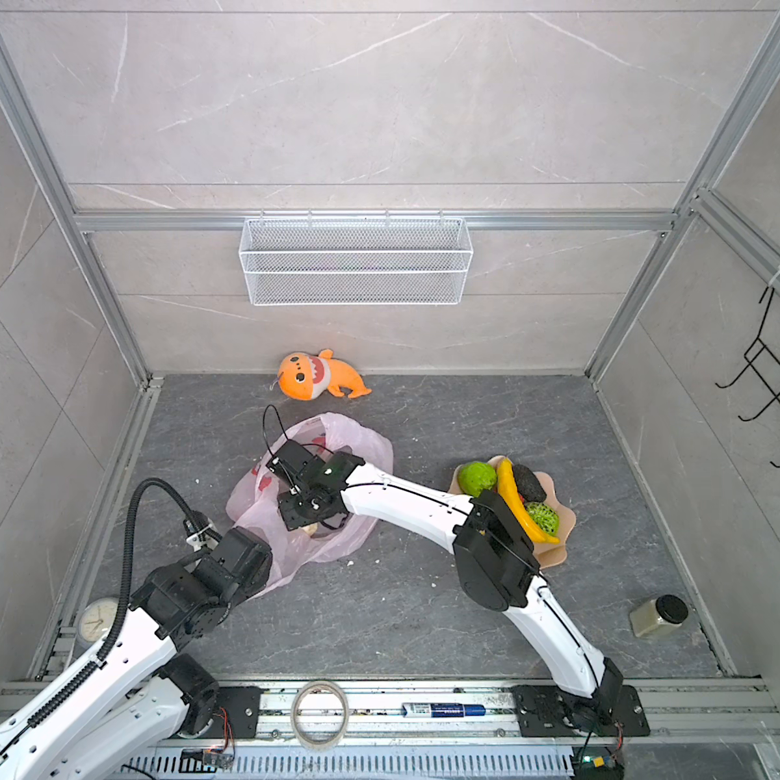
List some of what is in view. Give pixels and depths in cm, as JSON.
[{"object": "dark avocado", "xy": [531, 490], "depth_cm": 93.2}, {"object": "banana in bag", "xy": [506, 468], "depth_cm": 94.5}, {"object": "green round guava fruit", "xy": [473, 477], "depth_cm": 92.4}, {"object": "green fruit in bag", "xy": [543, 515], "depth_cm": 88.5}, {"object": "roll of clear tape", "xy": [318, 683], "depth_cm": 76.1}, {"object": "orange fish plush toy", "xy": [303, 376], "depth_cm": 111.3}]
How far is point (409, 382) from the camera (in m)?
1.218
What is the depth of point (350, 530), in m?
0.818
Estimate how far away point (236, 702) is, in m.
0.758
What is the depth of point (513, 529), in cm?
58.9
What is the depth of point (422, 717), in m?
0.740
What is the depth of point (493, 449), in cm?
108.7
